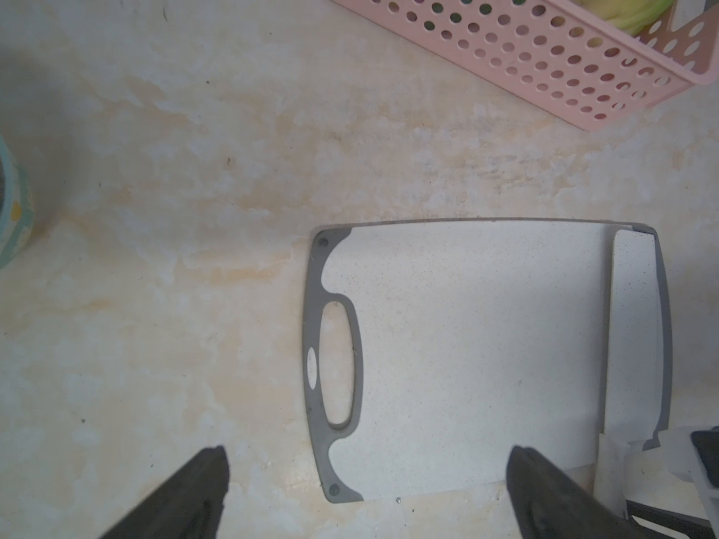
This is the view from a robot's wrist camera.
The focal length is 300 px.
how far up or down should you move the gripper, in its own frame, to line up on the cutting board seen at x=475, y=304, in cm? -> down: 5
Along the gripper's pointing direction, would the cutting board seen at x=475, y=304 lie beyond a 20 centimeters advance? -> No
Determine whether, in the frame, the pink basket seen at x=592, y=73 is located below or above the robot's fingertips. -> Above
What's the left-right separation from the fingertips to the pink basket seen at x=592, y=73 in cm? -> right: 17
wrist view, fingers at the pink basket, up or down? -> up
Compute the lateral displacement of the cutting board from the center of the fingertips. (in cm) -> right: 10
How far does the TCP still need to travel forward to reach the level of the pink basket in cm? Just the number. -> 19
